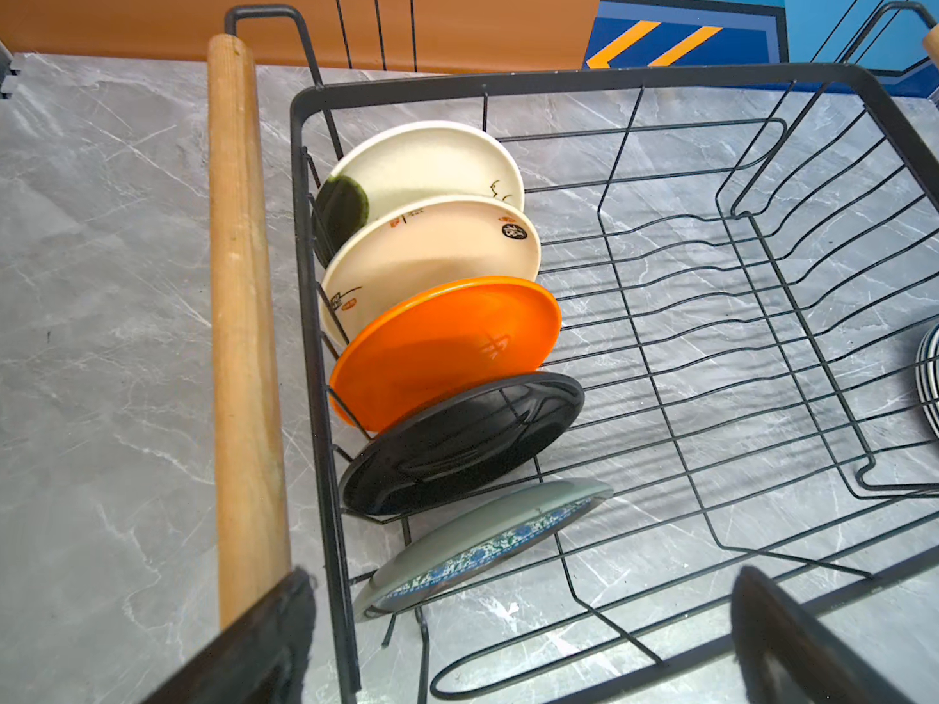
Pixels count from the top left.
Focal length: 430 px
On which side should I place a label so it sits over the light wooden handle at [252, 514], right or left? left
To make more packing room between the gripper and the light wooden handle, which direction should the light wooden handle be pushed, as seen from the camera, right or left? left
